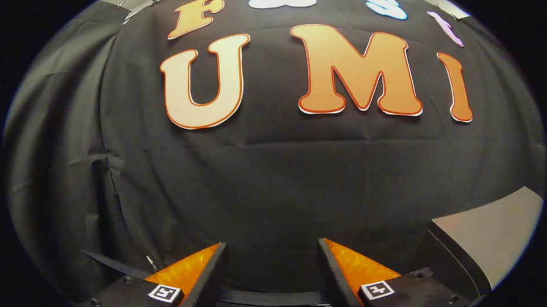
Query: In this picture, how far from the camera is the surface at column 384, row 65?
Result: Close to 41.1 cm.
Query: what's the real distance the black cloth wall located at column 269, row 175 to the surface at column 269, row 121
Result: ~16.8 cm
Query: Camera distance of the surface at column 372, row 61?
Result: It's 41.6 cm away.
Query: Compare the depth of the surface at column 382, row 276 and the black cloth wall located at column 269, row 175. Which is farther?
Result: That would be the black cloth wall located at column 269, row 175.
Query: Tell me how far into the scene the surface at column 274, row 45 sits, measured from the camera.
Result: It's roughly 45.1 cm from the lens.
